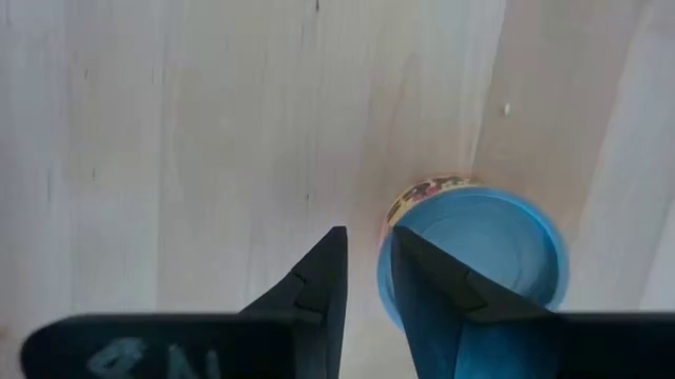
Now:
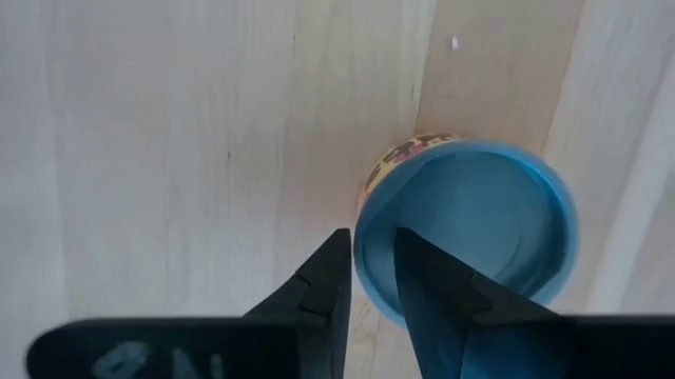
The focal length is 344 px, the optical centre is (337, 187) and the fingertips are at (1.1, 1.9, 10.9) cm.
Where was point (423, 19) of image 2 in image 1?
[479, 89]
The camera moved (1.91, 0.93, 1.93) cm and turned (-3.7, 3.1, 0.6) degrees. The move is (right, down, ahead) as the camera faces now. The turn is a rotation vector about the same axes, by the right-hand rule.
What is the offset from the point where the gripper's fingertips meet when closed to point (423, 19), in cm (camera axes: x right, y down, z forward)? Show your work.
Same point in image 1: (479, 89)
Lens distortion: small
Without the rotation = (479, 89) rotated by (3.7, -3.1, -0.6) degrees = (459, 65)
Parallax in y = 65 - 19 = 46 px
Pixels from centre = 65 - 187 = -122 px
Depth = (focal length × move down - pixels from centre × move ahead) / parallax = (344 × 0.93 - (-122) × 1.93) / 46 = (319.92 - (-235.46)) / 46 = 555.38 / 46 = 12.1 cm
Right of the camera = (x - centre x) × depth / focal length = (423 - 337) × 12.1 / 344 = 3.0 cm
Down from the camera = (y - centre y) × depth / focal length = (19 - 187) × 12.1 / 344 = -5.9 cm
From the fingertips = (right, down, depth) - fingertips = (3.0, -5.9, 12.1) - (1.1, 1.9, 10.9) = (1.9, -7.8, 1.2) cm
Between the fingers? no
